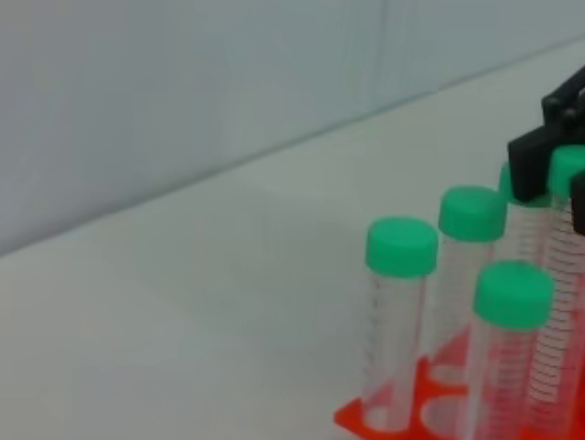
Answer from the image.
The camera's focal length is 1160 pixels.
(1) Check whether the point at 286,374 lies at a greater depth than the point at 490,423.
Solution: yes
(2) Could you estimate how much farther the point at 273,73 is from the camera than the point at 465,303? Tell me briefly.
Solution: Around 0.294 m deeper.
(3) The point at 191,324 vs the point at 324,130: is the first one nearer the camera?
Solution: yes
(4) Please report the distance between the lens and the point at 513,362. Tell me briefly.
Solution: The depth is 0.321 m.
